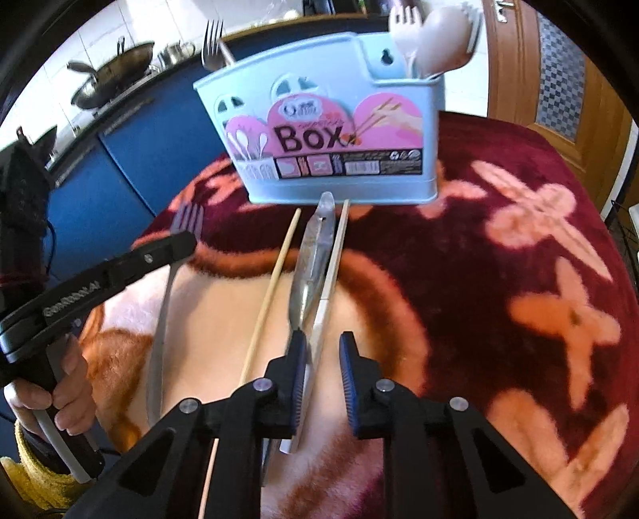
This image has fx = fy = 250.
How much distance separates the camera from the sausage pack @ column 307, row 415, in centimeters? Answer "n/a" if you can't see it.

n/a

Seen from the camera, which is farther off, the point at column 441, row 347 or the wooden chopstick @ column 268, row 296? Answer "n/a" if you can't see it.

the wooden chopstick @ column 268, row 296

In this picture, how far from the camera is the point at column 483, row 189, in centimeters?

approximately 18.2 centimeters

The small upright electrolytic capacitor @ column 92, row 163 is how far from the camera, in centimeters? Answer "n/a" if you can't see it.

n/a

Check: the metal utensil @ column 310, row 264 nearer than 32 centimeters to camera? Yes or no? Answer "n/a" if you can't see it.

yes

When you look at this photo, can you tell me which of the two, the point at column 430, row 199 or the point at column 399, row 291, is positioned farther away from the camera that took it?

the point at column 430, row 199

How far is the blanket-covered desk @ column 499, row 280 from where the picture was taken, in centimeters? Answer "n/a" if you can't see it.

approximately 12.5 centimeters

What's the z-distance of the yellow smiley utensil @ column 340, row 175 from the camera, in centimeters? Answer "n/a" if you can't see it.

n/a

